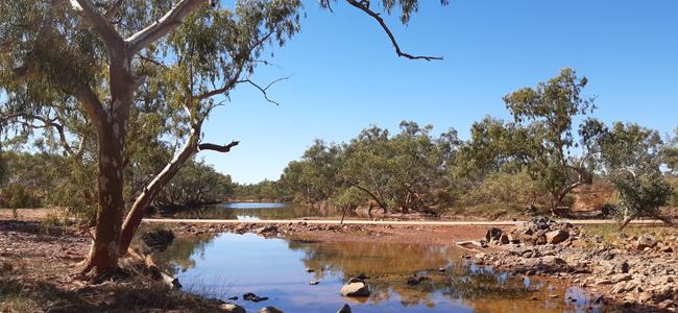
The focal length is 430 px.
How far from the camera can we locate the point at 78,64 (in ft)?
22.8

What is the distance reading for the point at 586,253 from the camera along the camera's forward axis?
1201 centimetres

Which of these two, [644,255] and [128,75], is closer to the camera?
[128,75]

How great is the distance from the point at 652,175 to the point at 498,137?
12.6m

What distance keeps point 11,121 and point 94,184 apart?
482cm

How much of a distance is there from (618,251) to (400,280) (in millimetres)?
6177

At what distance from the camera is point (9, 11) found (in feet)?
22.9

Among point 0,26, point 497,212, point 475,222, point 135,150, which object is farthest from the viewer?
point 497,212

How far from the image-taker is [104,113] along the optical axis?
7.25 meters

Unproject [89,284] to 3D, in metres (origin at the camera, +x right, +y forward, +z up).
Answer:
(-3.89, 6.64, -1.99)

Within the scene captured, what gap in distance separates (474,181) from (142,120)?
151ft

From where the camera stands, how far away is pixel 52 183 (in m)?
9.02

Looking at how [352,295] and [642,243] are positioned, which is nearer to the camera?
[352,295]

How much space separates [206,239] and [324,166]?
3874 centimetres

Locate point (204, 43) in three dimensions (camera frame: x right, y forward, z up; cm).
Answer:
(-312, 993, 264)

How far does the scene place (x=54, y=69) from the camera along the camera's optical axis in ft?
21.6

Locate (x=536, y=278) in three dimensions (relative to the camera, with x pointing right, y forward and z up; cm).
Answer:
(484, 1044, -298)

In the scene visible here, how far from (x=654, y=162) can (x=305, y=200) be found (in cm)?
4604

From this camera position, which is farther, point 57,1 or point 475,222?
point 475,222

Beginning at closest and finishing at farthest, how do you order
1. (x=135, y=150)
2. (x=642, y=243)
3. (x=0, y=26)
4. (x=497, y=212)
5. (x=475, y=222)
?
(x=0, y=26), (x=135, y=150), (x=642, y=243), (x=475, y=222), (x=497, y=212)

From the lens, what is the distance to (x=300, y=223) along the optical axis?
23.7 m

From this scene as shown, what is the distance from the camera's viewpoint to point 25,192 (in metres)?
16.8

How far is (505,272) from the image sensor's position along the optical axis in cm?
1108
